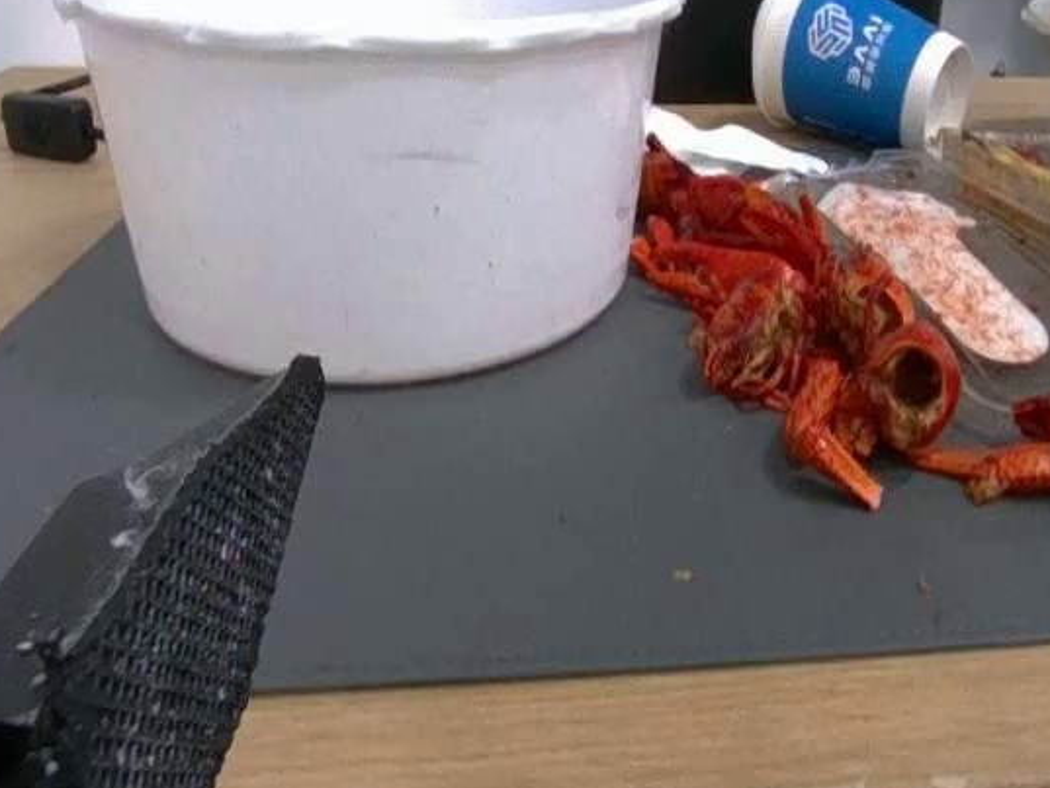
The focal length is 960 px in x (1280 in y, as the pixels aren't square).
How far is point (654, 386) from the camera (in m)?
0.320
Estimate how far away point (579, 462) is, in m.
0.279
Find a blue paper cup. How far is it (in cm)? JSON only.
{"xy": [847, 63], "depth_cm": 59.1}
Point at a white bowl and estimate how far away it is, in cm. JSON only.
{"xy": [378, 151], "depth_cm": 27.2}
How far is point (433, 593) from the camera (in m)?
0.228
